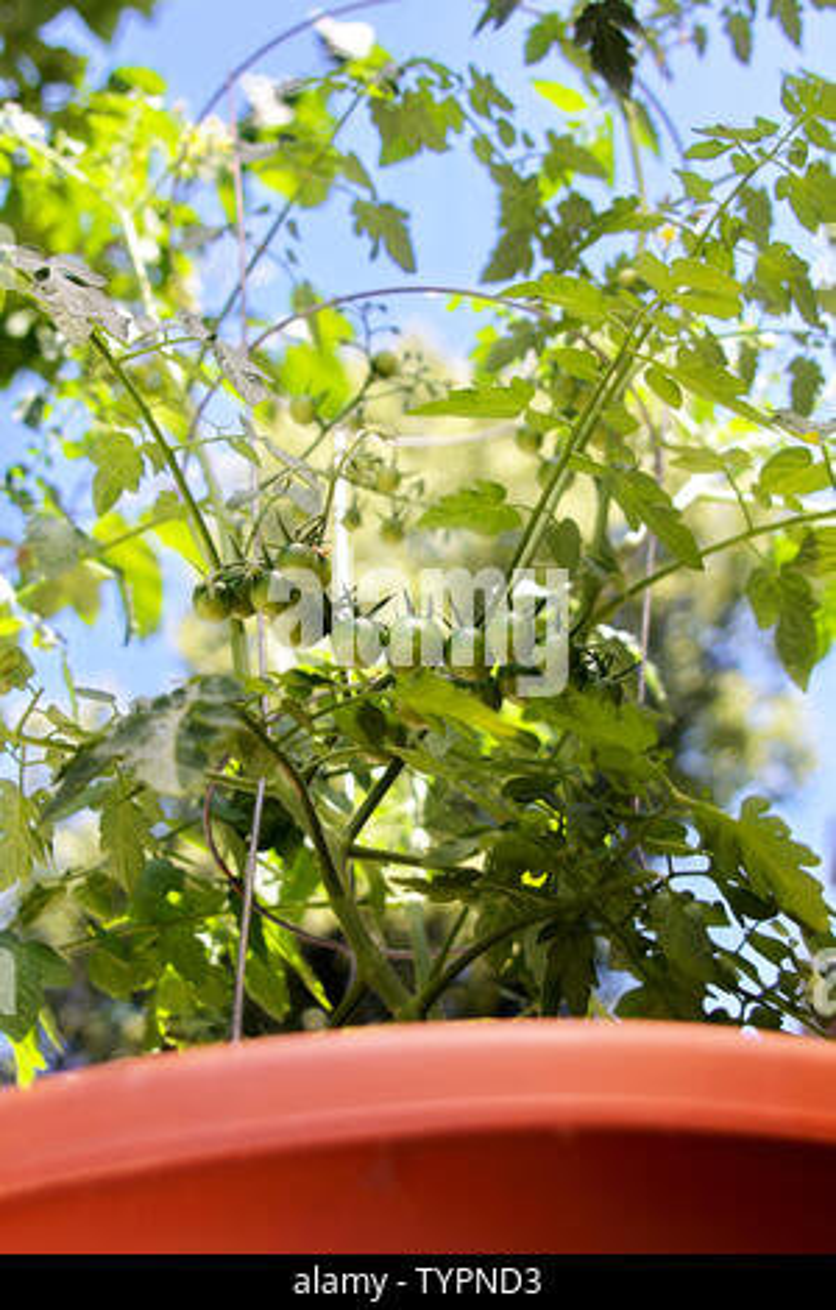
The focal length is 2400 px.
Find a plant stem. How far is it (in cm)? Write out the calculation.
Pixel: (341, 893)
Opposite edges: (243, 712), (399, 1015)
Size in pixels = sqrt((399 - 243)^2 + (1015 - 712)^2) = 341 px
True size: about 14.0 cm
Distance from the camera = focal length * true size / size in pixels = 2400 * 14.0 / 341 = 98.5 cm
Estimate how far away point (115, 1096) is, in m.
0.619
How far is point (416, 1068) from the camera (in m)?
0.616
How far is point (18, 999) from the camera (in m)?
0.953
